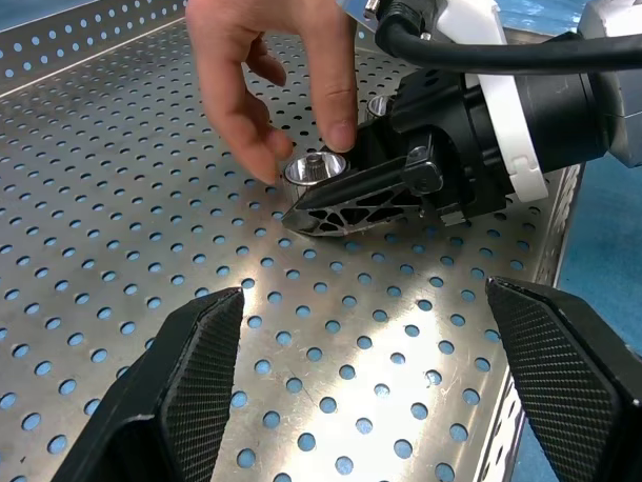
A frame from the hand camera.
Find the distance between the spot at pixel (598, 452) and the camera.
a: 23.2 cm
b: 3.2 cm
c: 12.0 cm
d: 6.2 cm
d
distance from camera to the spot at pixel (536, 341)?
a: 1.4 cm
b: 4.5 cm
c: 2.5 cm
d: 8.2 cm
d
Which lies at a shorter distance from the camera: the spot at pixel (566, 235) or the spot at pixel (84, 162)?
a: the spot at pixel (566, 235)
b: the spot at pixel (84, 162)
a
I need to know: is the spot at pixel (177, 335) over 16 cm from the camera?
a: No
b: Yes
a
